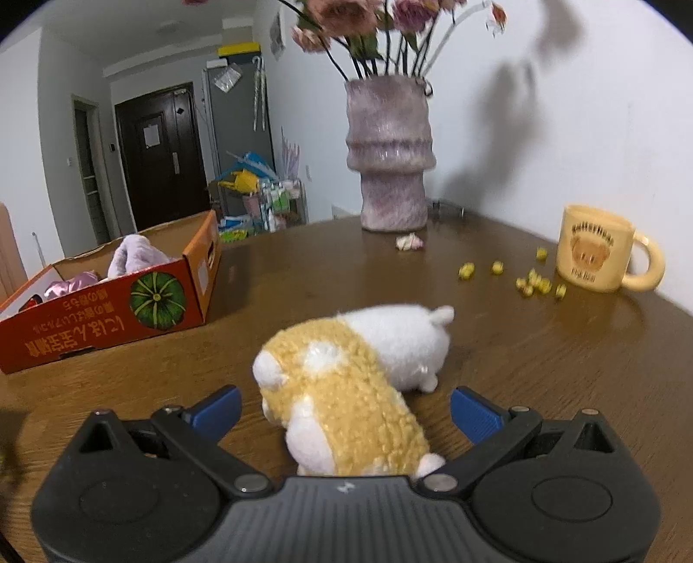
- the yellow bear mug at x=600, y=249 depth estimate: 258 mm.
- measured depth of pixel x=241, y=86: 2217 mm.
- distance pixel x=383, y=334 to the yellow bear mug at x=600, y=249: 272 mm.
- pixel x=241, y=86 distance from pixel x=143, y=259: 2850 mm.
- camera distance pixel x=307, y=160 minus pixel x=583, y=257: 1388 mm.
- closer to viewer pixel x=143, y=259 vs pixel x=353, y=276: Pixel x=143, y=259.
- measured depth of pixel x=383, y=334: 174 mm.
